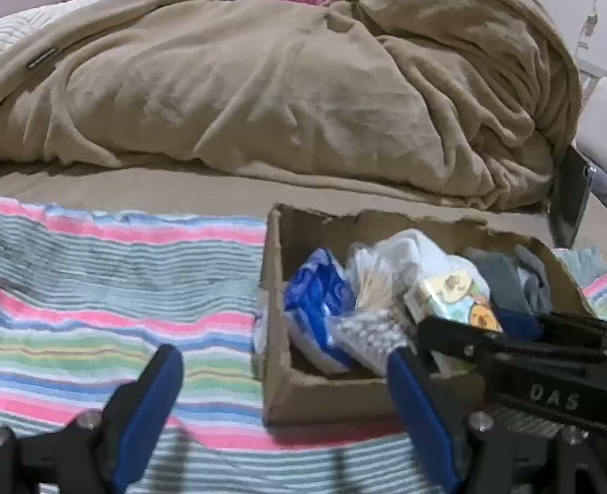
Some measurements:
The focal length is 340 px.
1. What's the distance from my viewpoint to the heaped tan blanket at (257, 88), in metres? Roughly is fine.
0.37 metres
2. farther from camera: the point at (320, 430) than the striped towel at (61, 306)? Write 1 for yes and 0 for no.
0
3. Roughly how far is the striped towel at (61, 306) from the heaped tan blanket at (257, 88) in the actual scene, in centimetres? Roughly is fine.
31 centimetres
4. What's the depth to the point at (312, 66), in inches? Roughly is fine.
16 inches
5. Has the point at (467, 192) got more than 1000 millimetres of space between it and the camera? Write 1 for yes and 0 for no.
0
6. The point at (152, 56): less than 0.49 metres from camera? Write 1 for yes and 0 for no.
1
